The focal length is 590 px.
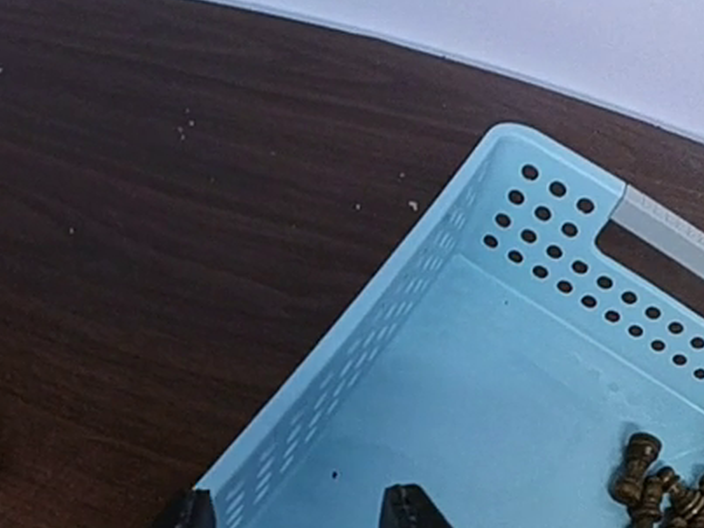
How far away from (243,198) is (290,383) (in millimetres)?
166

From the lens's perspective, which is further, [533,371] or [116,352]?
[533,371]

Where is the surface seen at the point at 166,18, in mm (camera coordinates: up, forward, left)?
(179, 392, 134)

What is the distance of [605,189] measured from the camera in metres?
0.241

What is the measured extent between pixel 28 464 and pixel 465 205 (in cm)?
21.0

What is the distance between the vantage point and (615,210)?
244mm

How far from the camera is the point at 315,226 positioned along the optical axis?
0.304m

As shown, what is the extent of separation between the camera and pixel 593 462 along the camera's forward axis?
9.89 inches

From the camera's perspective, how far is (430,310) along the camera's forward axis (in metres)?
0.284

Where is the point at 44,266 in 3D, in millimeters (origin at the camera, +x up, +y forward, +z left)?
(-4, 255, 145)

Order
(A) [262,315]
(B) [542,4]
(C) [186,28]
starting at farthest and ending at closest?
(B) [542,4], (C) [186,28], (A) [262,315]

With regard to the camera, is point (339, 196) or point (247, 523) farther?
point (339, 196)

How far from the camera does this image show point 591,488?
243 millimetres

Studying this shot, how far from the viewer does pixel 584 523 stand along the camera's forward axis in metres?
0.233

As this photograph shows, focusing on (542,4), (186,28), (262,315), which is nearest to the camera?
(262,315)

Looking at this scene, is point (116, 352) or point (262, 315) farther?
point (262, 315)

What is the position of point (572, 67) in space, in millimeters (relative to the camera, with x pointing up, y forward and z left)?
(158, 453, -187)

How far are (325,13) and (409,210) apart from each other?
222mm

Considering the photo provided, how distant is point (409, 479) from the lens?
233mm

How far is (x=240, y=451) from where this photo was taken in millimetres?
144

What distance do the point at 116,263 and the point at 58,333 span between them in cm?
4.5

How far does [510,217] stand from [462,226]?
0.024 meters

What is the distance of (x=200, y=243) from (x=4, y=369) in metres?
0.112
